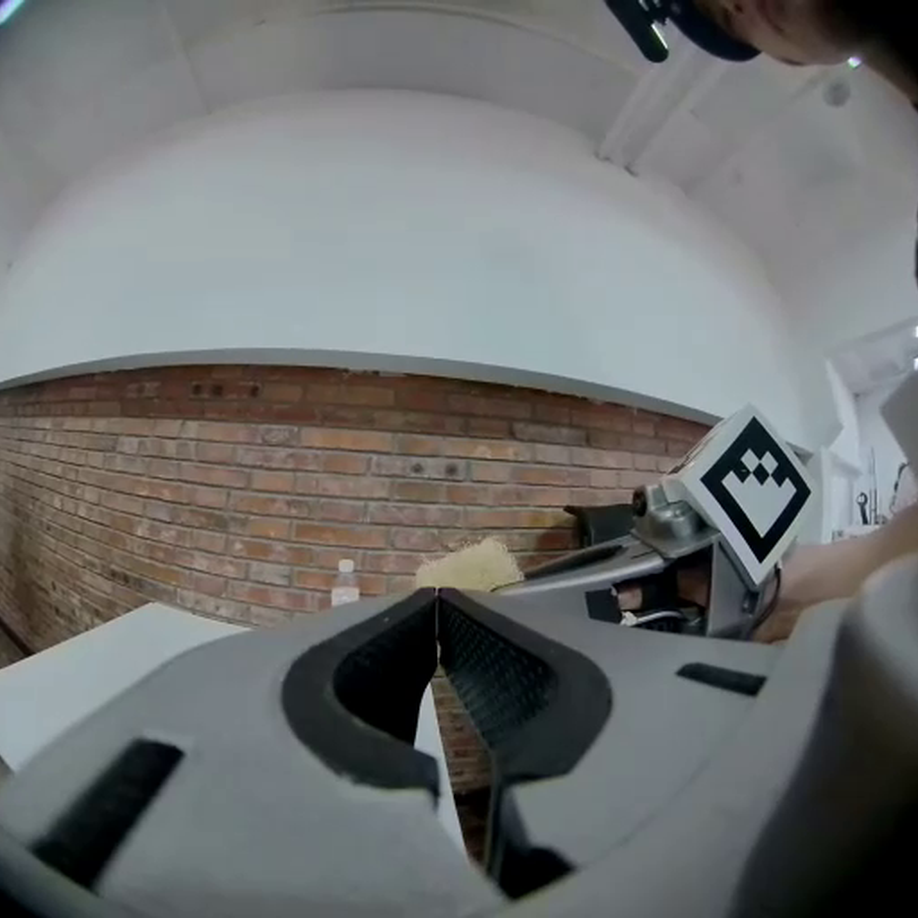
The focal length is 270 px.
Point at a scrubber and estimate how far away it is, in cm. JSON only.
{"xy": [470, 563], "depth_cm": 16.6}
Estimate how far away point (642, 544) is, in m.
0.135
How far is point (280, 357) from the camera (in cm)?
55.7
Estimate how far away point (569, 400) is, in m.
0.742
